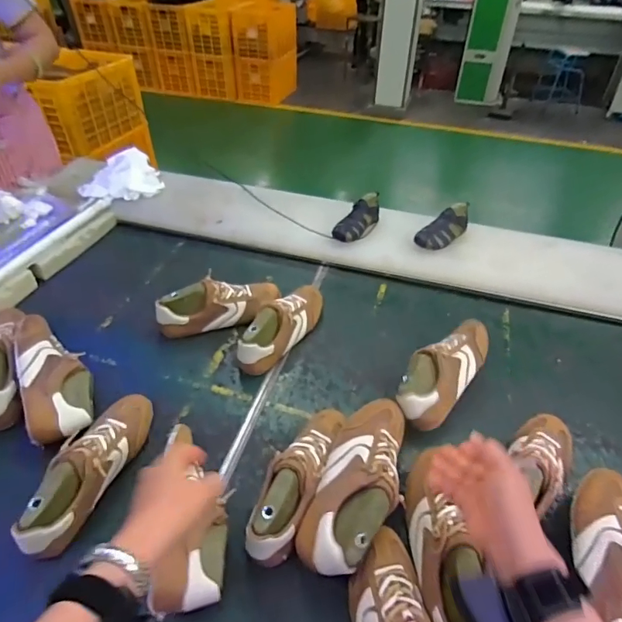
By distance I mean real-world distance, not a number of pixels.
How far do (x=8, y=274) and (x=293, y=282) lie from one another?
59.5cm

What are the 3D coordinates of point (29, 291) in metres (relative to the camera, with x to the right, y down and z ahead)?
(-0.599, -0.041, 0.953)

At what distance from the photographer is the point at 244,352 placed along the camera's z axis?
2.574 feet

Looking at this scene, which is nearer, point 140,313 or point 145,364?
point 145,364

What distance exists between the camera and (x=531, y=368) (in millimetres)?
846

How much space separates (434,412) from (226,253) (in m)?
0.65

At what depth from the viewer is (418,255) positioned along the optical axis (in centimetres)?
106.2

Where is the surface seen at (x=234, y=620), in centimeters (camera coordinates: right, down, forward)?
(-9.4, 37.9, 54.2)

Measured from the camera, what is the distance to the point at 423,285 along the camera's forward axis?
1.04 metres

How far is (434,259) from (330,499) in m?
0.66

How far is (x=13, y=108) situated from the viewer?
3.843 feet

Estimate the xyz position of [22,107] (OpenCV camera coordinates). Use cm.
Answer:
(-77.0, -54.5, 119.9)

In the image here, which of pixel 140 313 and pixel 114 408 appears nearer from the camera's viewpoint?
pixel 114 408

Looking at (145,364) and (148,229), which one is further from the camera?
(148,229)

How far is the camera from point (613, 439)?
0.73m

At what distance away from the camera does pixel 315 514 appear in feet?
1.89

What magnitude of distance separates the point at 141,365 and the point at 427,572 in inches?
23.38

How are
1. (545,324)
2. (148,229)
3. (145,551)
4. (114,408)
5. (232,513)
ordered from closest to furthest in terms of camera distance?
(145,551) < (232,513) < (114,408) < (545,324) < (148,229)

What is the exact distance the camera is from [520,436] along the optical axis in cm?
68.4

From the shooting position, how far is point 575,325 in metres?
0.92

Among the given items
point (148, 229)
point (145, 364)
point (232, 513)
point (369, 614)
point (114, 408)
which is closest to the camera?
point (369, 614)

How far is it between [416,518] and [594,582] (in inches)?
8.33

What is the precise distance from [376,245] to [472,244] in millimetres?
223
